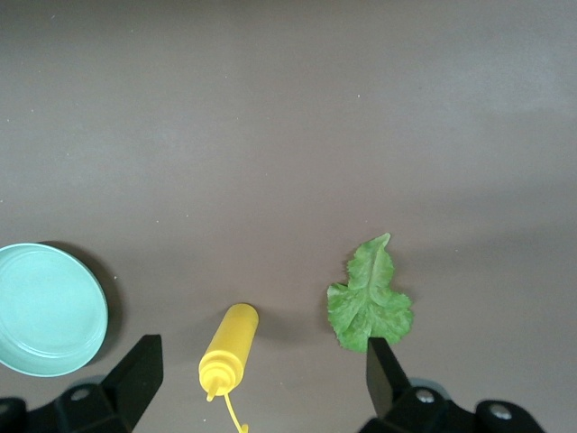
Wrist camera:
**If the image were flipped only top to bottom, which side of the yellow squeeze bottle at pixel (221, 367) would the leaf be on, left or right?**
right

**Should someone who says the leaf appears right of the gripper in the wrist camera view be corrected?**
no

